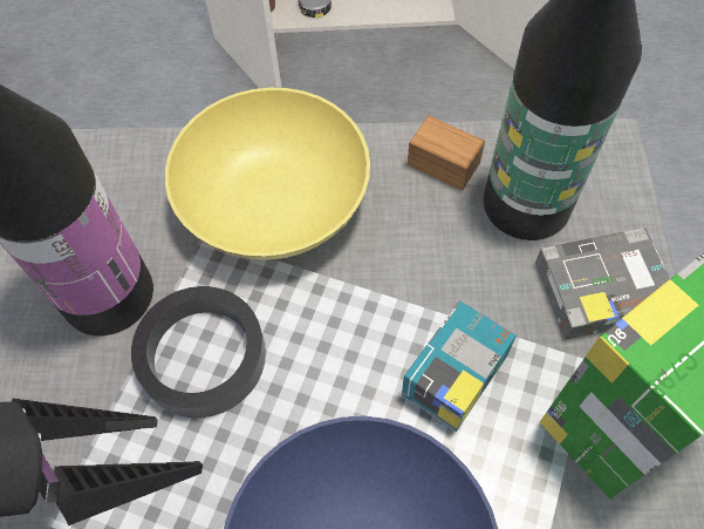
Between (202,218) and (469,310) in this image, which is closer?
(469,310)

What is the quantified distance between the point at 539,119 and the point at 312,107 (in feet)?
0.733

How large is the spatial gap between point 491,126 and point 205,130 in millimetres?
260

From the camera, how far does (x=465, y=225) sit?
25.08 inches

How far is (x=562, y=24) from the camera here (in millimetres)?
451

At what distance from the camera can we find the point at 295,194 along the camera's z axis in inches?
25.56

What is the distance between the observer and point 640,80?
5.990 ft

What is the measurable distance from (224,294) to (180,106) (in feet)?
4.388

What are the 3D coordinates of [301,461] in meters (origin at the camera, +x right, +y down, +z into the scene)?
(-0.035, 0.136, 0.511)

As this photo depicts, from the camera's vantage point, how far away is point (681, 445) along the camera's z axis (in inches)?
15.89

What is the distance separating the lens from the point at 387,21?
6.290 ft

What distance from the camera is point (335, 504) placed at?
0.522m

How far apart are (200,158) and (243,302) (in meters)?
0.147

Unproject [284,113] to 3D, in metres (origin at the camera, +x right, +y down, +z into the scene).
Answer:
(-0.061, -0.135, 0.662)

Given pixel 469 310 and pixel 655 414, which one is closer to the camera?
pixel 655 414

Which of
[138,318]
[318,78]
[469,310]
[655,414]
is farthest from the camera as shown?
[318,78]

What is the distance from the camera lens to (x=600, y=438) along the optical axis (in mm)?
482
